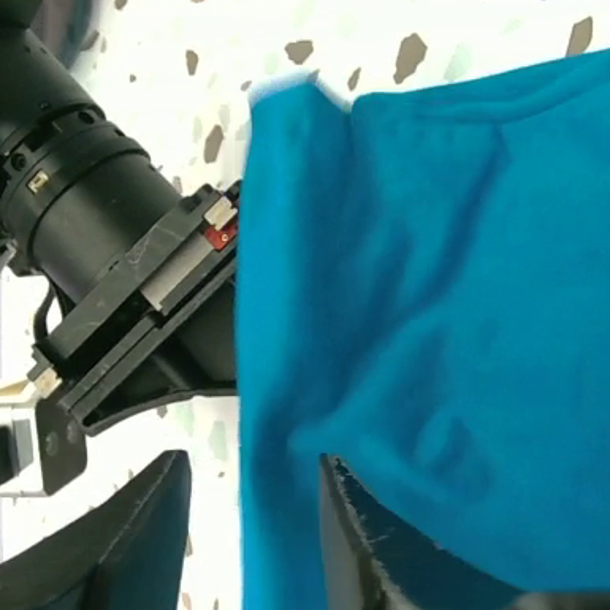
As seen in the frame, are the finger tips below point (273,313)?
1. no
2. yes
2. yes
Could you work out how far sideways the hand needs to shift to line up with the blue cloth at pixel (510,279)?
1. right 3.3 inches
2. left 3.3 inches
1. right 3.3 inches
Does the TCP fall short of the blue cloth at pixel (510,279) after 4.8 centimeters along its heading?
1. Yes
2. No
1. Yes
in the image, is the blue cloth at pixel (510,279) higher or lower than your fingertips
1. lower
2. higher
2. higher
